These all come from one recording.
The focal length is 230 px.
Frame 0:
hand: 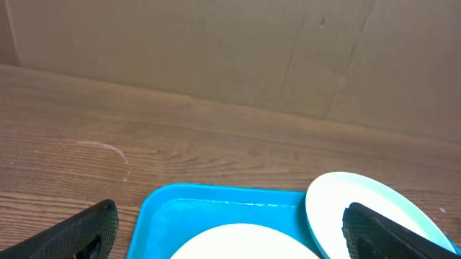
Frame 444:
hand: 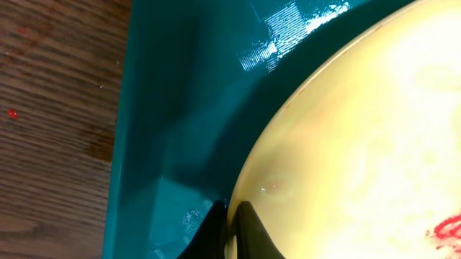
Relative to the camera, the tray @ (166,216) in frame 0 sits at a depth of 278 millimetres.
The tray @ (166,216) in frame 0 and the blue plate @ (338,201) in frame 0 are 243 millimetres apart.
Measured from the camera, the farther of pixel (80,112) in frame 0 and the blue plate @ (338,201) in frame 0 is pixel (80,112) in frame 0.
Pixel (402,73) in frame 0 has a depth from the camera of 603 millimetres.
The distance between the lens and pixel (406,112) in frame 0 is 657 millimetres.
